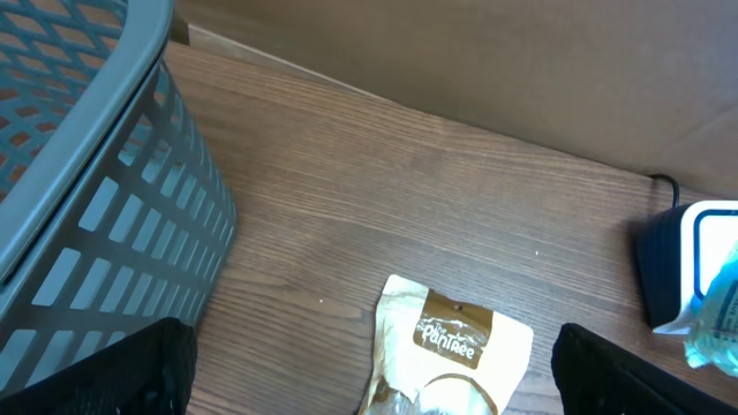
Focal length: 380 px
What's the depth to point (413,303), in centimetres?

37.8

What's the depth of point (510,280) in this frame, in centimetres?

40.3

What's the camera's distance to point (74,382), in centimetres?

6.2

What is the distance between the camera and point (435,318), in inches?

14.6

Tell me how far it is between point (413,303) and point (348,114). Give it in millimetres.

246

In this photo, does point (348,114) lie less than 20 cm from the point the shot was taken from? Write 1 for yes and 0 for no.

0

